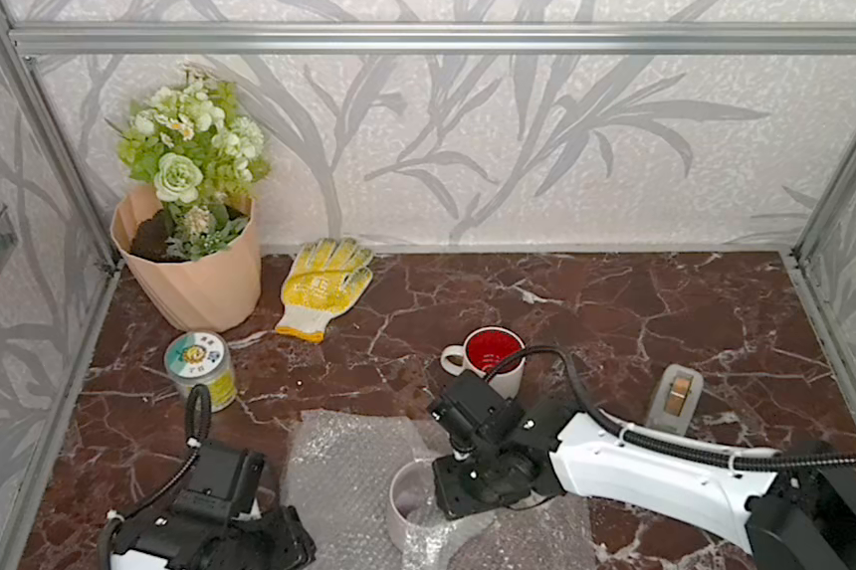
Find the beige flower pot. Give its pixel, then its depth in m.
(219, 287), 1.002 m
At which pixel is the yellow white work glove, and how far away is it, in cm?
(326, 278), 117.7 cm
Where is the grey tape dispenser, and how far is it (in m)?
(680, 387), 0.994 m
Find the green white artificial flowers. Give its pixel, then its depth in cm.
(203, 164), 96.3 cm
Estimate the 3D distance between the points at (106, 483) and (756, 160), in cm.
106.2
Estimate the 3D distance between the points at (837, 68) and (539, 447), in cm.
76.8
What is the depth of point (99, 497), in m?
0.950
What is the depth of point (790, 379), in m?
1.075
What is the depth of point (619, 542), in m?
0.914
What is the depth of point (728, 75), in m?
1.031
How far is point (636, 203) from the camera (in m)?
1.210
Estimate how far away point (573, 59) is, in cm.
101.1
